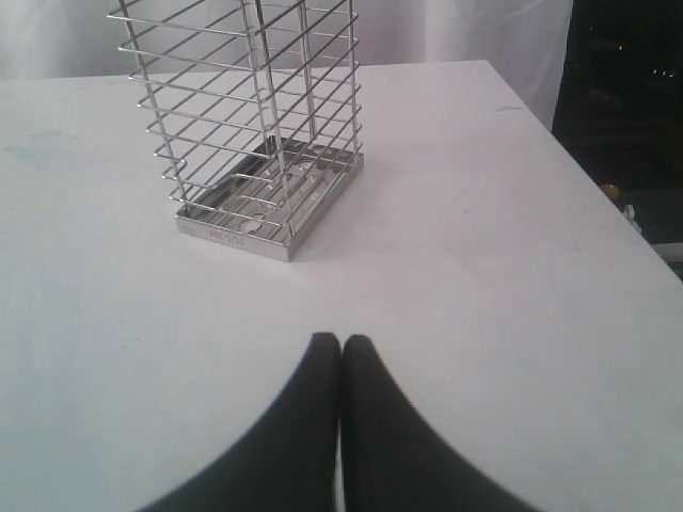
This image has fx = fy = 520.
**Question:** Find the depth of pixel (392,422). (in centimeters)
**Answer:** 7.5 centimeters.

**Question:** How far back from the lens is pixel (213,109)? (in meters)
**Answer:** 0.625 meters.

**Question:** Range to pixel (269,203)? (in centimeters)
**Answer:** 43.5 centimeters.

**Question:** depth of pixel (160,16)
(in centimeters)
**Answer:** 68.3 centimeters.

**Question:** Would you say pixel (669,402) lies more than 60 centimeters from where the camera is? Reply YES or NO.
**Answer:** NO.

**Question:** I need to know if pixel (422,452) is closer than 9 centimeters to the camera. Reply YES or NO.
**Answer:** YES.

